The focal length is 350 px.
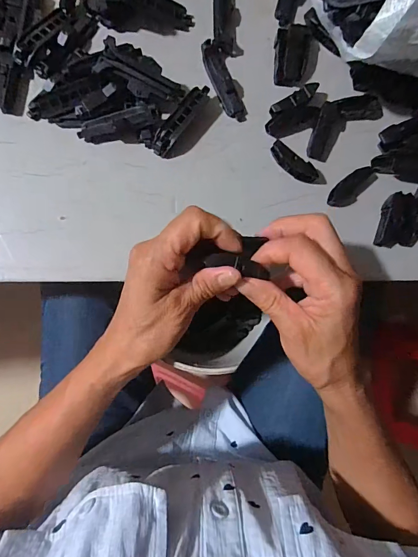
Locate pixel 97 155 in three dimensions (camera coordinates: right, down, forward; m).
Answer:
(-0.103, -0.114, 0.327)

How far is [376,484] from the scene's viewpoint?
0.971ft

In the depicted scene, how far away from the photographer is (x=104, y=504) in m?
0.23

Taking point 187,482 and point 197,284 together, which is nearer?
point 197,284

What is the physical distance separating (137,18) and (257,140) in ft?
0.53

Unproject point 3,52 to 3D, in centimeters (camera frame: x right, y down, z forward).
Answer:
(-18.2, -20.0, 31.2)

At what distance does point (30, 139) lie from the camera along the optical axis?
319 mm

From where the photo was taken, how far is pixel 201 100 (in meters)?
0.33

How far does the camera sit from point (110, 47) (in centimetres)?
29.8

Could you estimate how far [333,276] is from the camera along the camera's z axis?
0.23 m

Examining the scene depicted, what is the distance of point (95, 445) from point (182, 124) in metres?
0.36

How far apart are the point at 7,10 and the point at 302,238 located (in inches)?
13.00

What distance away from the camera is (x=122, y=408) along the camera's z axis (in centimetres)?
43.8

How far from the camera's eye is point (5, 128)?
0.32 m

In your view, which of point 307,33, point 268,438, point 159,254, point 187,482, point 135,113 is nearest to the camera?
point 159,254

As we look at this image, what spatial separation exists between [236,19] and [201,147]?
13.6cm

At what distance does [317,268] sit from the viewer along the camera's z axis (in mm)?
228

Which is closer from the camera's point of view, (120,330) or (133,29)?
(120,330)

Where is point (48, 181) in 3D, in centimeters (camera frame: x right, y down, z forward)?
(-14.4, -8.7, 31.6)

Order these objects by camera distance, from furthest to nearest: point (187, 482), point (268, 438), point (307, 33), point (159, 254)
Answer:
point (268, 438) > point (307, 33) > point (187, 482) > point (159, 254)

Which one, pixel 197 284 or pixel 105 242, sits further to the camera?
pixel 105 242

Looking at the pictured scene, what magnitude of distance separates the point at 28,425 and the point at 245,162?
29.5 centimetres

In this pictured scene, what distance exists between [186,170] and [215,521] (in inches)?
11.31
